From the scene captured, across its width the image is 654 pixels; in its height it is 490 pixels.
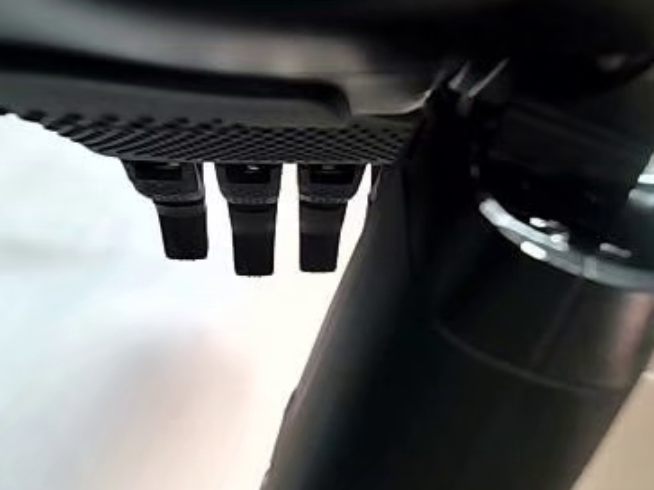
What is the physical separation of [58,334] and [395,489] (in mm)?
192

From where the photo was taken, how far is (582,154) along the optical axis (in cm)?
6.3

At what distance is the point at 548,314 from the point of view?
56 mm

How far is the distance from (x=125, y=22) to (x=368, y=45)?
0.91 inches

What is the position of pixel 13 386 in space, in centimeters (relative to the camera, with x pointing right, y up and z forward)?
(-12.5, -5.6, 21.0)

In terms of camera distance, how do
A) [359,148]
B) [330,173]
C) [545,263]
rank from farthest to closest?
[330,173] → [359,148] → [545,263]

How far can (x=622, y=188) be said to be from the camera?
65 mm

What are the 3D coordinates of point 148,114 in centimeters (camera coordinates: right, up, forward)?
(-2.3, 1.7, 7.0)

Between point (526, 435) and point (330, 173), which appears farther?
point (330, 173)

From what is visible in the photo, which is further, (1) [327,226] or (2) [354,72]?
(1) [327,226]

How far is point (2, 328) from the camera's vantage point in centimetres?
21.9

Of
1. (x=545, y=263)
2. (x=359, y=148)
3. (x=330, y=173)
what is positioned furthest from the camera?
(x=330, y=173)

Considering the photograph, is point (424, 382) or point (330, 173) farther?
point (330, 173)

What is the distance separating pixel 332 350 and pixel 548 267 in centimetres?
2.8

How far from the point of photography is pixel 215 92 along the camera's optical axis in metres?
0.062

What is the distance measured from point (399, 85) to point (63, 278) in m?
0.203

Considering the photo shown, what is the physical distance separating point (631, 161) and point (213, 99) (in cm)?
4.8

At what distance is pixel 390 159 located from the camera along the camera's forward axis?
0.306ft

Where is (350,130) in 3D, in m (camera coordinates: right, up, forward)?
(0.003, 0.017, 0.083)

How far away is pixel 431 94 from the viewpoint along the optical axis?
6.3cm

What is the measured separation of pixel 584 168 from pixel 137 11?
0.050m

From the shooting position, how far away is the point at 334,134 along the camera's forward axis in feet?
0.274

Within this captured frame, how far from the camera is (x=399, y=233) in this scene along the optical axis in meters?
0.062
